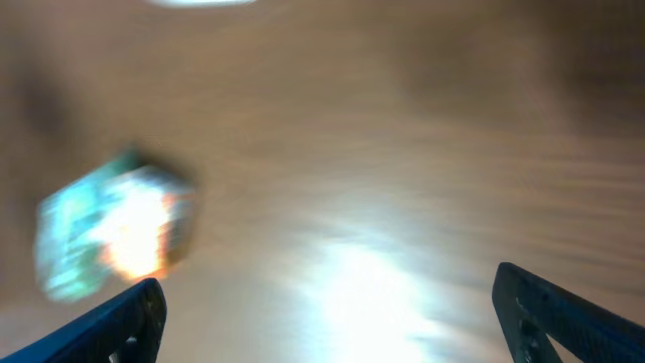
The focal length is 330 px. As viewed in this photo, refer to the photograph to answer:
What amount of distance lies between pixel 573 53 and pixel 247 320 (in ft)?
0.811

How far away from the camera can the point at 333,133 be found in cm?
18.9

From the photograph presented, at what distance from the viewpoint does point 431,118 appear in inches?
6.57

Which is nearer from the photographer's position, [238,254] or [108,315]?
[108,315]

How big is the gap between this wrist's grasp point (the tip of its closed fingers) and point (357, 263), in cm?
10.5

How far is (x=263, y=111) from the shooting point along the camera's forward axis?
0.205 m

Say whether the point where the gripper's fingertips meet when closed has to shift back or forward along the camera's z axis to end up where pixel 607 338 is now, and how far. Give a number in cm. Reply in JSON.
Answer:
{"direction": "back", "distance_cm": 3.6}

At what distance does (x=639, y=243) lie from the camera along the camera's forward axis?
142mm

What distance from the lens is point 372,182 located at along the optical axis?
18.5 centimetres

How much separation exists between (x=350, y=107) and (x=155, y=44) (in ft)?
0.500

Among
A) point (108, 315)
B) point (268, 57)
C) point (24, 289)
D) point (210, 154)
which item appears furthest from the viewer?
point (24, 289)

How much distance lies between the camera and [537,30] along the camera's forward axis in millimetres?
143

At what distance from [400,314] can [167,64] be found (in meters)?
0.226

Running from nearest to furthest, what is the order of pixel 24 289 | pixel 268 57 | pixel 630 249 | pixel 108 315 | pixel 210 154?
pixel 108 315, pixel 630 249, pixel 268 57, pixel 210 154, pixel 24 289

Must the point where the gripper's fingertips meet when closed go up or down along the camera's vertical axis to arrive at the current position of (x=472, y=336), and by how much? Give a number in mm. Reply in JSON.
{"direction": "down", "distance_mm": 50}

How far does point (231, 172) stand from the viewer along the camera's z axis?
0.223 meters

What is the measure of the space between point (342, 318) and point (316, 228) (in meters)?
0.060

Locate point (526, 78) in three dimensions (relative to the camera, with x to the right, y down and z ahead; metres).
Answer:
(0.095, -0.047, 0.148)

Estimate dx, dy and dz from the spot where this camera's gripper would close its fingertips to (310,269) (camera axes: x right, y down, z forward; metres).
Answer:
(-0.005, 0.023, 0.115)

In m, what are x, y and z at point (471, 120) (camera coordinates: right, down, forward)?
(0.074, -0.029, 0.160)

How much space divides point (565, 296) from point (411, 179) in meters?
0.106

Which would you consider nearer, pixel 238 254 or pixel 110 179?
pixel 238 254

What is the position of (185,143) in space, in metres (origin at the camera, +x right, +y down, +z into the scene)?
(-0.096, -0.026, 0.234)

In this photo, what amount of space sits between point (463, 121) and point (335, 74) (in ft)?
0.238

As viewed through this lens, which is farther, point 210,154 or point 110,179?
point 110,179

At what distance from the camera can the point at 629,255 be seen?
0.472 feet

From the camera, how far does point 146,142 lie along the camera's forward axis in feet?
0.819
